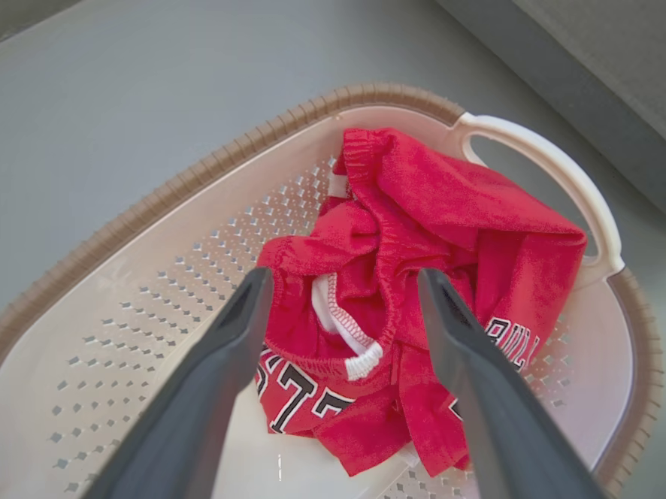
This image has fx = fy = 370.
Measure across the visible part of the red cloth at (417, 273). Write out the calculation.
Real span ≈ 18.3 cm
Opposite edges: (313, 436), (486, 167)
Apparent span = √((486 - 313)² + (436 - 167)²) = 320 px
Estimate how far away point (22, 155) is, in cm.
30.0
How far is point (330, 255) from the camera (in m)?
0.169
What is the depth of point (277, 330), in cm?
18.7
